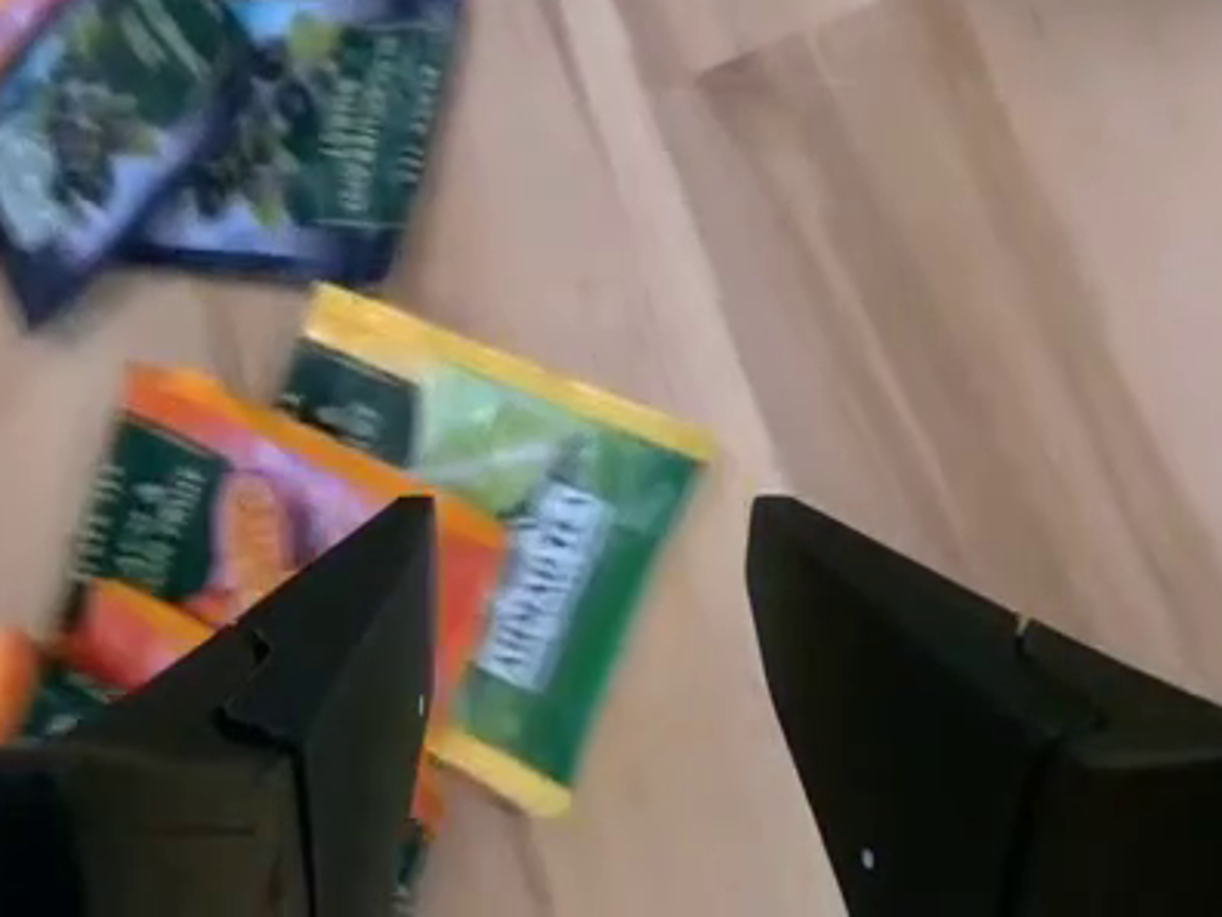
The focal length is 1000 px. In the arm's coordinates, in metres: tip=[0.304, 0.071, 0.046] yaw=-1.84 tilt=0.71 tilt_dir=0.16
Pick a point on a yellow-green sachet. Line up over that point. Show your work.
Yellow-green sachet: pixel (529, 523)
Spot straight below the gripper: (698, 567)
Gap right in the image ≈ -0.026 m
Gap up in the image ≈ 0.007 m
Image right, in the arm's axes = (cos(yaw), sin(yaw)) = (cos(-1.84), sin(-1.84)) = (-0.266, -0.964)
Image up, in the arm's axes = (-sin(yaw), cos(yaw)) = (0.964, -0.266)
Move = gap right · image right + gap up · image up = -0.026 · (-0.266, -0.964) + 0.007 · (0.964, -0.266) = (0.014, 0.023) m
Goal = tip + move = (0.304, 0.071) + (0.014, 0.023) = (0.318, 0.094) m
Length of the move = √(0.014² + 0.023²) = 0.027 m
Lined up before the move (within 0.02 m)? 0.027 ≥ 0.02, so no
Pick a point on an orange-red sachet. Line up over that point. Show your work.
Orange-red sachet: pixel (226, 532)
Spot straight below the gripper: (698, 567)
Gap right in the image ≈ -0.079 m
Gap up in the image ≈ 0.006 m
Image right, in the arm's axes = (cos(yaw), sin(yaw)) = (cos(-1.84), sin(-1.84)) = (-0.266, -0.964)
Image up, in the arm's axes = (-sin(yaw), cos(yaw)) = (0.964, -0.266)
Move = gap right · image right + gap up · image up = -0.079 · (-0.266, -0.964) + 0.006 · (0.964, -0.266) = (0.027, 0.075) m
Goal = tip + move = (0.304, 0.071) + (0.027, 0.075) = (0.331, 0.146) m
Length of the move = √(0.027² + 0.075²) = 0.080 m
Lined up before the move (within 0.02 m)? 0.080 ≥ 0.02, so no
